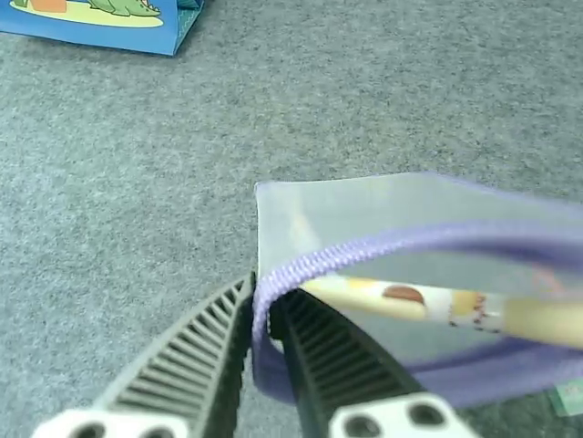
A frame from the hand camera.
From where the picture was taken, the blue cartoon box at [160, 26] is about 380 millimetres away.
